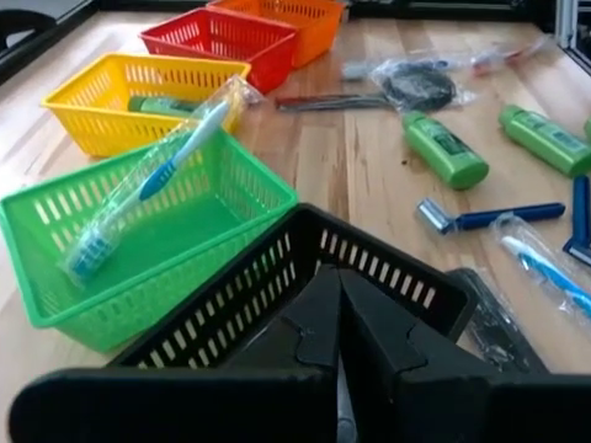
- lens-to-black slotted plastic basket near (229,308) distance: 222 millimetres.
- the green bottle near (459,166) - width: 34 millimetres.
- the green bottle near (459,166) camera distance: 330 millimetres.
